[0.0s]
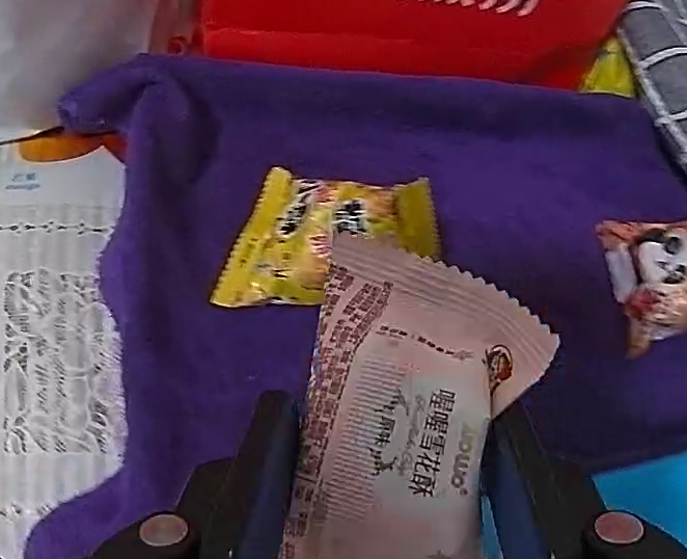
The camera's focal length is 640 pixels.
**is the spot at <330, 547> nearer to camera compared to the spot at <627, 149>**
Yes

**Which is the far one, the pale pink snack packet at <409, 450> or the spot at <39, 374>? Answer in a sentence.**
The spot at <39, 374> is further away.

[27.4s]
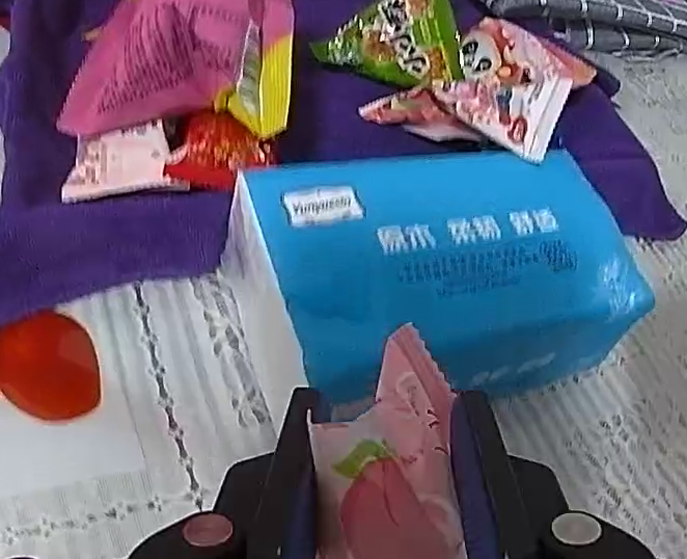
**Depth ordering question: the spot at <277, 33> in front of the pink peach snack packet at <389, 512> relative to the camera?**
No

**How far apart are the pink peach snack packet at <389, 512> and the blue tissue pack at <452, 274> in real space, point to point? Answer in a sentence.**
They're about 11.8 centimetres apart.

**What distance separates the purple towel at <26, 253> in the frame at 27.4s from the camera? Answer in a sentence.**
That's 21.7 centimetres.

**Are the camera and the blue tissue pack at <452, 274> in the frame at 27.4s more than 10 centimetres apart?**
Yes

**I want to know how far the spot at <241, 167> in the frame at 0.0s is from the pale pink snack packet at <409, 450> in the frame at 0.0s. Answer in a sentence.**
They're about 21.2 centimetres apart.

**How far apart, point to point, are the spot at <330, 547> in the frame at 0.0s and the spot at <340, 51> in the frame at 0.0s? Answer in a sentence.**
My estimate is 25.4 centimetres.

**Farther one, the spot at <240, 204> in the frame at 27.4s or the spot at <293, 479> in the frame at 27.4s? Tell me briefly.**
The spot at <240, 204> in the frame at 27.4s, by depth.

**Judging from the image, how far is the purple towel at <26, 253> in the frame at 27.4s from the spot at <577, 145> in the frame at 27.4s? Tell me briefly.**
Straight line: 29.7 centimetres.

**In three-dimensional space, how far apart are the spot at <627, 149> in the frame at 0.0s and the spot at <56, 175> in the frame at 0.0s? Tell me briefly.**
Estimated: 31.4 centimetres.

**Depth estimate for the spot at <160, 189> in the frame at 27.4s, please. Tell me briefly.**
26.1 centimetres.

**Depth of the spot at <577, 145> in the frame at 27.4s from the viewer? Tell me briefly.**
Roughly 35.1 centimetres from the viewpoint.

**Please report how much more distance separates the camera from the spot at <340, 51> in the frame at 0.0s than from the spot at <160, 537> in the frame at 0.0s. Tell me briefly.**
Just about 22.5 centimetres.

